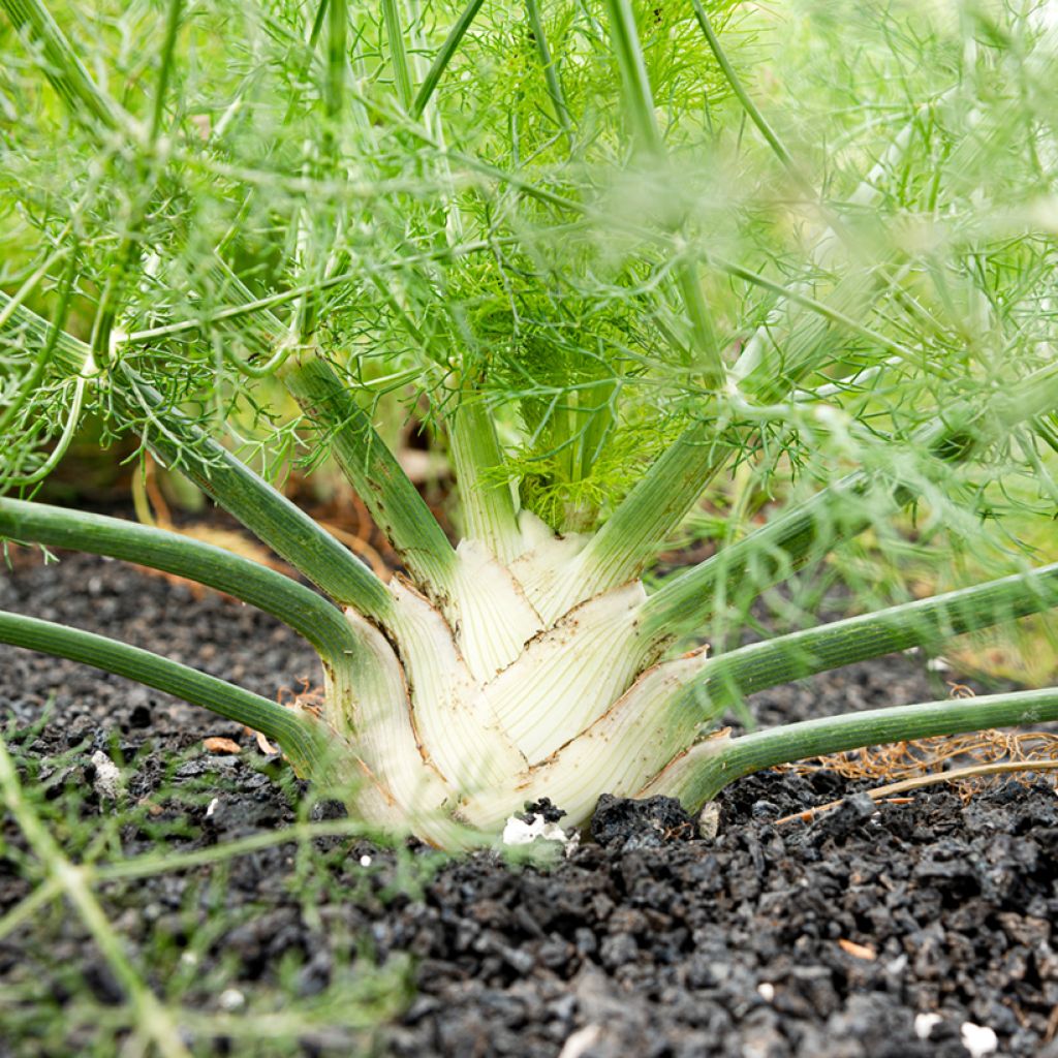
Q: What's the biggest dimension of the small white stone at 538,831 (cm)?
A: 2 centimetres
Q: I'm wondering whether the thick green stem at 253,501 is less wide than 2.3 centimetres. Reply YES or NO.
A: YES
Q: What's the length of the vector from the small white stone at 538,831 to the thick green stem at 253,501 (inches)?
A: 4 inches
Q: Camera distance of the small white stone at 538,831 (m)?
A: 0.42 metres
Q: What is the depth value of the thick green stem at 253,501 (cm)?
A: 42 centimetres
